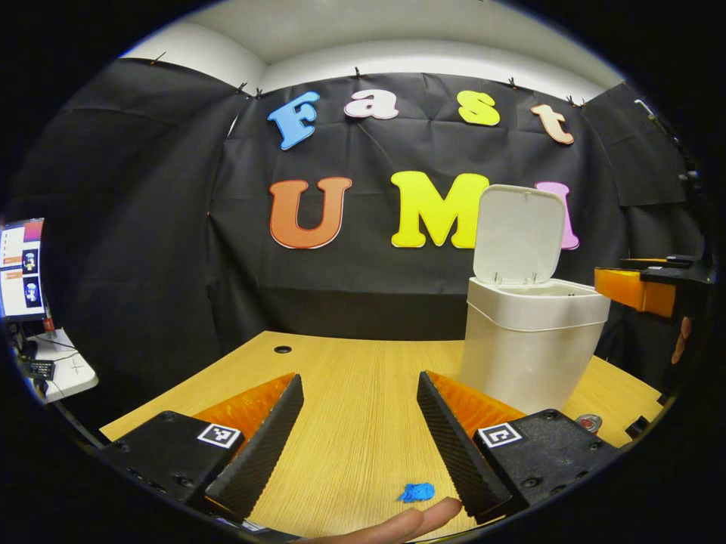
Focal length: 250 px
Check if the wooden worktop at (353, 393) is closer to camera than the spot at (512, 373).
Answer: no
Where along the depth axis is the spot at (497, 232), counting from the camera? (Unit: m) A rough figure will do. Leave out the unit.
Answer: 0.36
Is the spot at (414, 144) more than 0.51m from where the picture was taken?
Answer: yes
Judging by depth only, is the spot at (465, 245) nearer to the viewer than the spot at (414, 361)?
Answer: no
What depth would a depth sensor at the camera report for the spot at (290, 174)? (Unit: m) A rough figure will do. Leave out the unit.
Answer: 0.74
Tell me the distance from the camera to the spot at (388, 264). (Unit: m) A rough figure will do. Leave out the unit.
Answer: 0.70
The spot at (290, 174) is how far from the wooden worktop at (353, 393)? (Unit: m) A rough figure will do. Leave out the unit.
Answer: 0.76
